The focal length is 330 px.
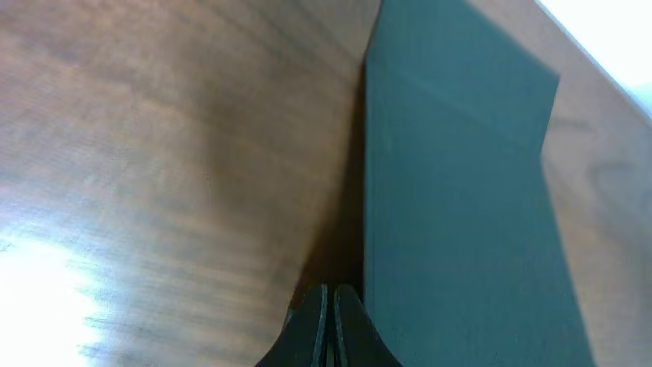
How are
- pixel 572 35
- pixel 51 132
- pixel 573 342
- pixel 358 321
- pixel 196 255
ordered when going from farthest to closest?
pixel 572 35 > pixel 573 342 > pixel 196 255 > pixel 51 132 > pixel 358 321

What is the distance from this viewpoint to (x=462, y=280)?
183 mm

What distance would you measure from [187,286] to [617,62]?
1.486 ft

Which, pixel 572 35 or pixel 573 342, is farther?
pixel 572 35

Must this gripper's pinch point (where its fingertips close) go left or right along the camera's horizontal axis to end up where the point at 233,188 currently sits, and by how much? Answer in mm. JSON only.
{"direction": "left", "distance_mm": 50}

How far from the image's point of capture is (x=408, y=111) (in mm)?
212

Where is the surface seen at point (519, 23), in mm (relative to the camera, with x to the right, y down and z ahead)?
(162, -136, 278)

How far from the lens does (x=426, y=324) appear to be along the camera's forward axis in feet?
0.524

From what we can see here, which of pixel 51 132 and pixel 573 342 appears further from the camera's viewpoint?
pixel 573 342

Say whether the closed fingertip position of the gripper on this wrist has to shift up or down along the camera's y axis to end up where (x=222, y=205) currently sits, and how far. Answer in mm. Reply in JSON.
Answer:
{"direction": "up", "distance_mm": 22}

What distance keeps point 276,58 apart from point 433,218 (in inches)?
4.98

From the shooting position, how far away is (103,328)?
0.156m

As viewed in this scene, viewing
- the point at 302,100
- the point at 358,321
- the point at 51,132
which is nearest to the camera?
the point at 358,321

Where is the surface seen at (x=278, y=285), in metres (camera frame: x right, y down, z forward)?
(-0.030, 0.060, 0.196)

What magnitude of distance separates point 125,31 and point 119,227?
0.300ft

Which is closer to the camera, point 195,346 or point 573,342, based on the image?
point 195,346

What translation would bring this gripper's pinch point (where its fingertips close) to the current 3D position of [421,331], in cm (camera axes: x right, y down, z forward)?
(4.5, 3.6, 6.1)

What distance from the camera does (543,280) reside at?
0.225m

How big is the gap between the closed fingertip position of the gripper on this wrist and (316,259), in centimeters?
11.2

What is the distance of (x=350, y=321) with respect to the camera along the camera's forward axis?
0.228 ft

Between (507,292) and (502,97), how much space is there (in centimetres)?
15.7

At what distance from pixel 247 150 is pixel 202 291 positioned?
7.9 centimetres

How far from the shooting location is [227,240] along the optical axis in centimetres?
18.0

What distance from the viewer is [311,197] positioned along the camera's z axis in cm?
20.1

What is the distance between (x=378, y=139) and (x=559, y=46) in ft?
0.811

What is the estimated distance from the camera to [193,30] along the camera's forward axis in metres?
0.164

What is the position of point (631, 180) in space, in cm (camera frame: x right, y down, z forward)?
(36.7, -0.4, 39.7)
